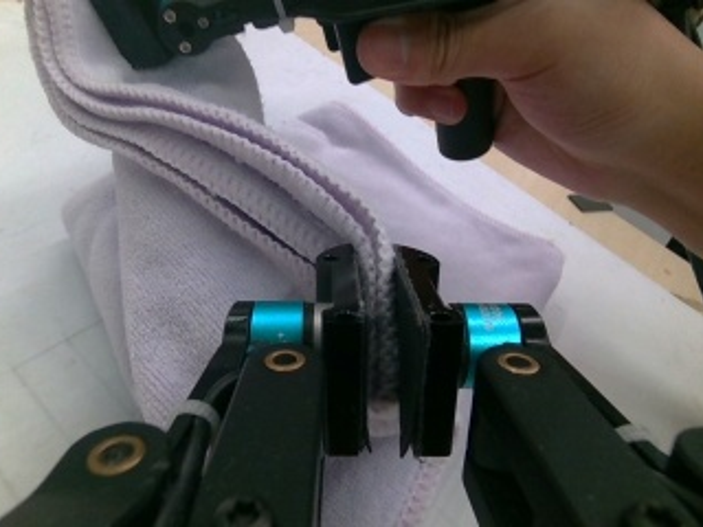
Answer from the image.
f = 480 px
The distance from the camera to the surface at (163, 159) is 11.6 centimeters.
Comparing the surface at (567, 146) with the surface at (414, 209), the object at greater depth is the surface at (414, 209).
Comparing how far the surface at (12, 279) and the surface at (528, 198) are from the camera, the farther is the surface at (528, 198).
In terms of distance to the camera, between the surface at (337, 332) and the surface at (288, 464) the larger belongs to the surface at (337, 332).
